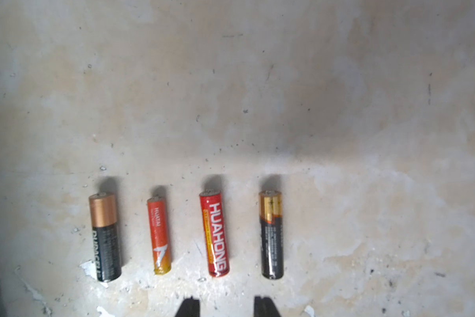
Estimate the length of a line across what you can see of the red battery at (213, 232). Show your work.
Actual size ≈ 4.9 cm
Opposite edges: (209, 189), (219, 277)
Size in the image = √((219 - 209)² + (277 - 189)²) = 89 px
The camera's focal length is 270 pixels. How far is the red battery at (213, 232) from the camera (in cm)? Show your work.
Depth = focal length · actual size / size in the image = 270 · 4.9 / 89 = 14.9 cm
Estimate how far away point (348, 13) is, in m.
0.155
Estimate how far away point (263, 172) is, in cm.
16.4
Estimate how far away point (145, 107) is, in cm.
15.7
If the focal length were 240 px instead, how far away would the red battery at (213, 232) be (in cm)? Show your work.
Depth = focal length · actual size / size in the image = 240 · 4.9 / 89 = 13.2 cm
